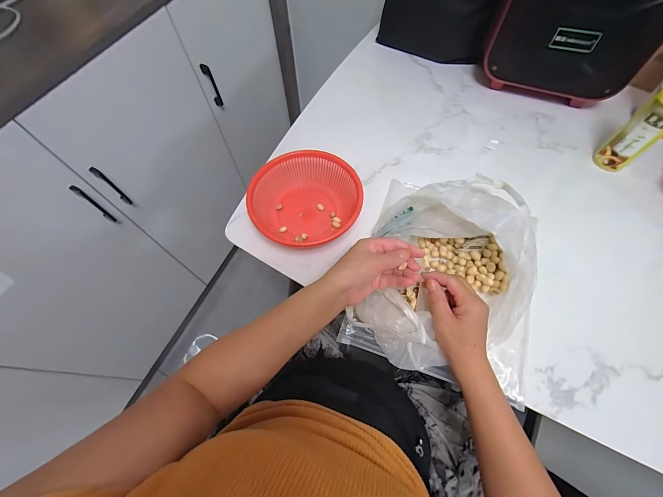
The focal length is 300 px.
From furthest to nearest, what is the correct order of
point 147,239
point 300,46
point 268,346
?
point 300,46
point 147,239
point 268,346

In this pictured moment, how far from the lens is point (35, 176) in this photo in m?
0.525

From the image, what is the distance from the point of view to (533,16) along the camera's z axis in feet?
1.701

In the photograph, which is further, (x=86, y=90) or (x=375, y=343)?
(x=86, y=90)

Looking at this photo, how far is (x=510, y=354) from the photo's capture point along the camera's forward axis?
15.66 inches

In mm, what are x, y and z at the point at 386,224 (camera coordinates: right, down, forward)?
(85, -37, 455)

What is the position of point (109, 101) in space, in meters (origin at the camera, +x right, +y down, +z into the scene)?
(-0.444, -0.294, 0.591)

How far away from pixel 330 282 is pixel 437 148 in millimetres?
383

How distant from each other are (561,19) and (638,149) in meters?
0.256

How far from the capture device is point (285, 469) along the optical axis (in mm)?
232

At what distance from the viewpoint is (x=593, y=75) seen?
0.543m

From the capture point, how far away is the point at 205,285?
1.149 meters

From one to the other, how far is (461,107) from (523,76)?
0.122 metres

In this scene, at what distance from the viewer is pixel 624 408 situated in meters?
0.371

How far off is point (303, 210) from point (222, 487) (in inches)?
15.33

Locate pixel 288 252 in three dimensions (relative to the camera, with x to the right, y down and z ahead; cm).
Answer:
(-7.0, 0.6, 47.7)

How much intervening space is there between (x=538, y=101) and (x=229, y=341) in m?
0.761

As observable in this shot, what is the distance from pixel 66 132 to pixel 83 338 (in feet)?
1.928

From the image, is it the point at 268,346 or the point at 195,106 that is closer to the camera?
the point at 268,346

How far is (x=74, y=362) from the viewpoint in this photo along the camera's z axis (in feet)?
2.746

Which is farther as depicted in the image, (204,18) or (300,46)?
(300,46)

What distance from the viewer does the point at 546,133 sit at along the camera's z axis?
1.931ft

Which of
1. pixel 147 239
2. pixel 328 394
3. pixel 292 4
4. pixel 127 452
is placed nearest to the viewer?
pixel 127 452
